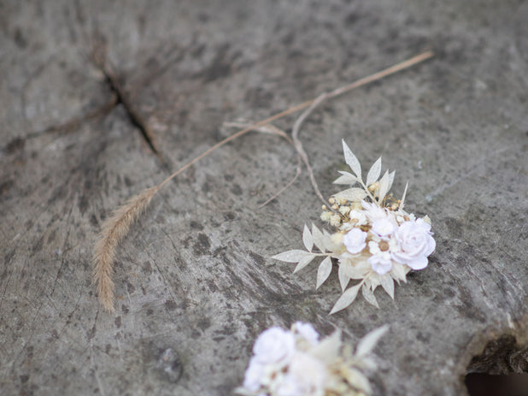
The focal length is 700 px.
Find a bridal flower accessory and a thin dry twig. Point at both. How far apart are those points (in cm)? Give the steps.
Bridal flower accessory: at (365, 236), depth ≈ 30.3 cm
Thin dry twig: at (146, 195), depth ≈ 33.0 cm
Difference across the image ≈ 10.2 cm
Depth difference = 33.0 − 30.3 = 2.7 cm
Distance = √(difference across the image² + depth difference²) = √(10.2² + 2.7²) = 10.6 cm
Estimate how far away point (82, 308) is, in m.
0.305
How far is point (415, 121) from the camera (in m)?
0.357
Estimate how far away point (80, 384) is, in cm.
28.6
